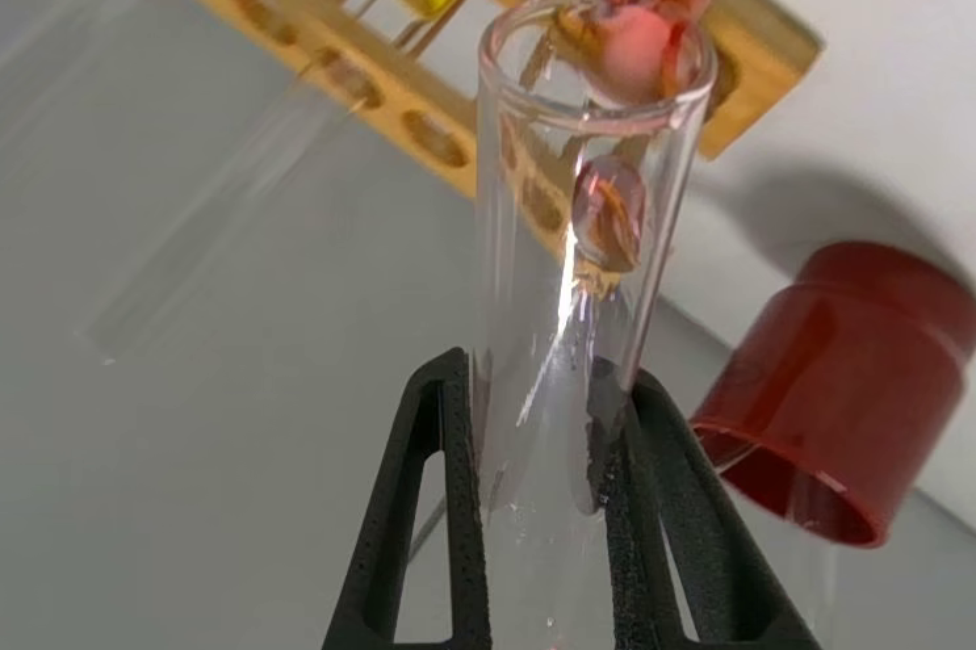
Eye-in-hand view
How long is the dark red cup near (841,393), measured along its longest visible side, in m? Just the number. 0.11
Would a 0.04 m slot accommodate the dark red cup near (841,393) widthwise? True or false? False
What's the depth to the dark red cup near (841,393), in m? Just the number. 0.28
